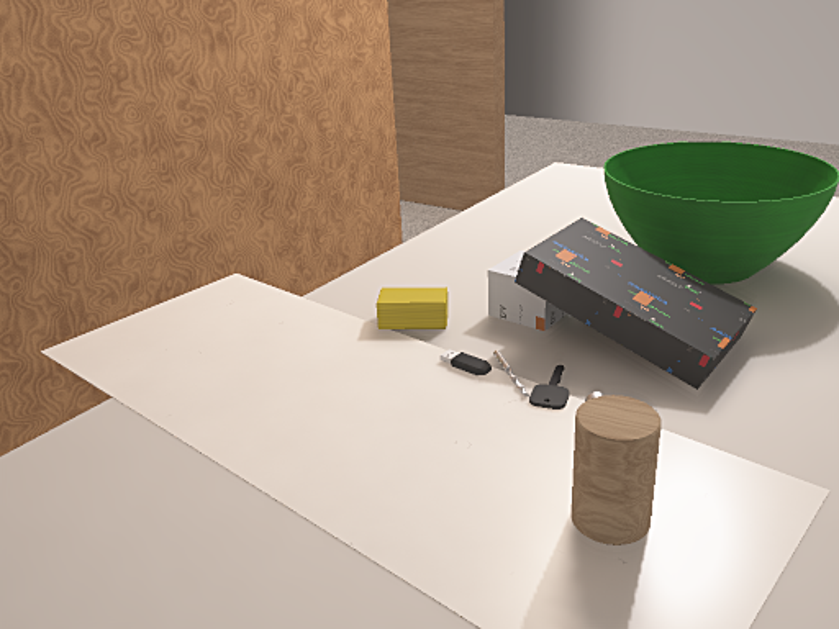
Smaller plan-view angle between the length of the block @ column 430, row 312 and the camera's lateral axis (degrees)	5
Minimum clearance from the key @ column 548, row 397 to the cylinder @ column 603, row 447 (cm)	9.2
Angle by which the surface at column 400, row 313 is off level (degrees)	90
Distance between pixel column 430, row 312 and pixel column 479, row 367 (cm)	8.9
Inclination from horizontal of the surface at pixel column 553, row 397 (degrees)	2
